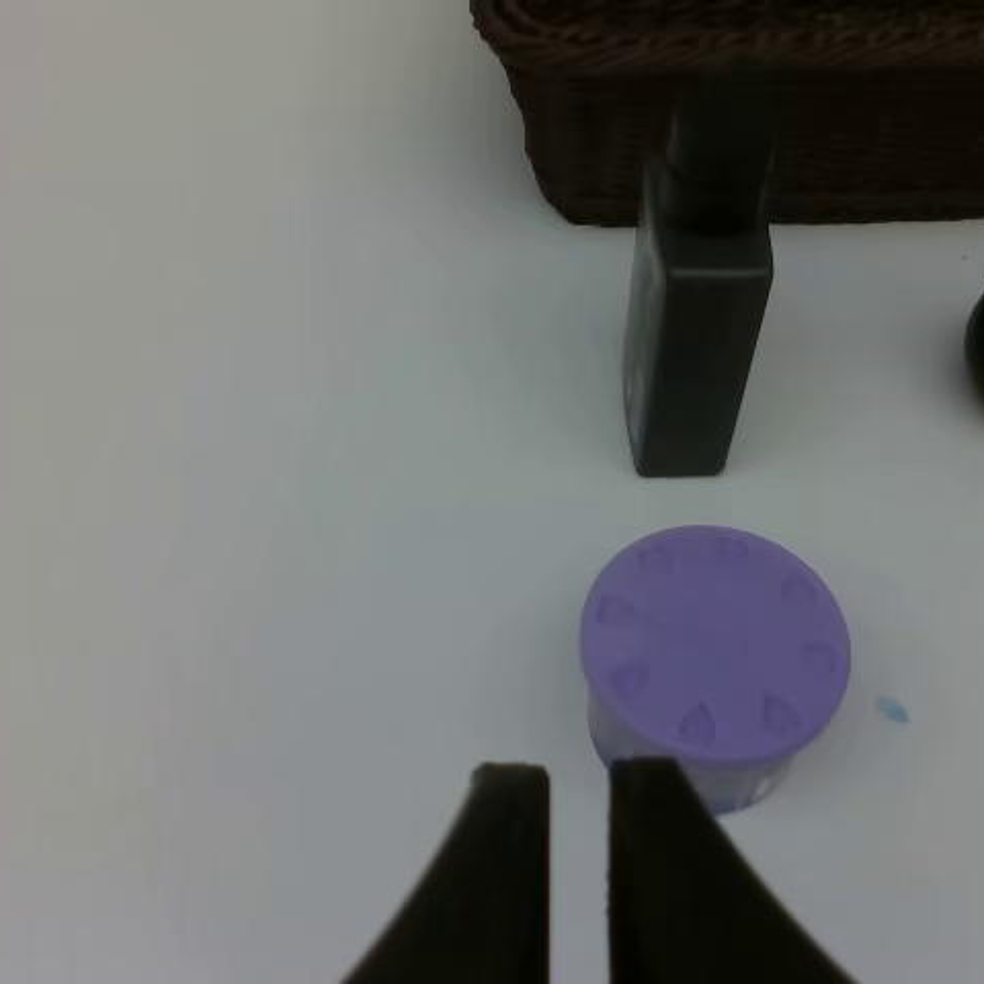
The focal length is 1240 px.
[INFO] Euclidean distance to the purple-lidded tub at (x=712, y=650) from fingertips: 22.9 cm
